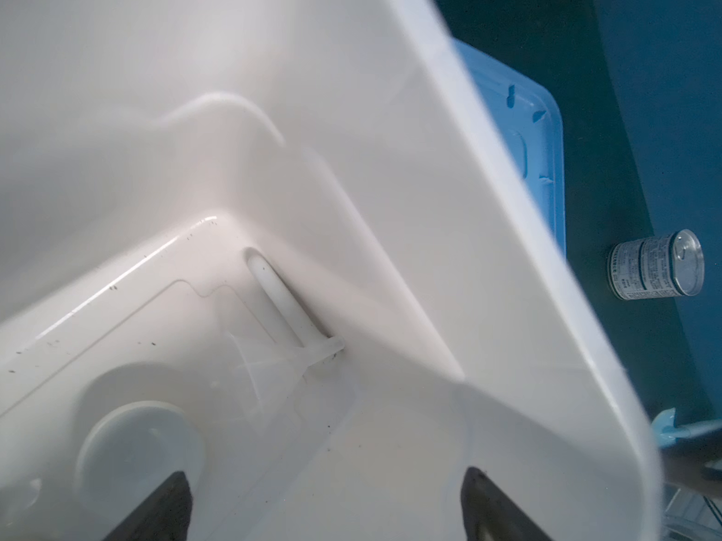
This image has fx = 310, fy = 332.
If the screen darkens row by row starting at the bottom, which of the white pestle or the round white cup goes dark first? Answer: the round white cup
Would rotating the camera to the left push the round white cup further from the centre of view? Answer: no
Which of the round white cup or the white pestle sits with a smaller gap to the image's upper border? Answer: the white pestle
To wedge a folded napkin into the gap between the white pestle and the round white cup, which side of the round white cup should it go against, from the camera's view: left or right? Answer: right
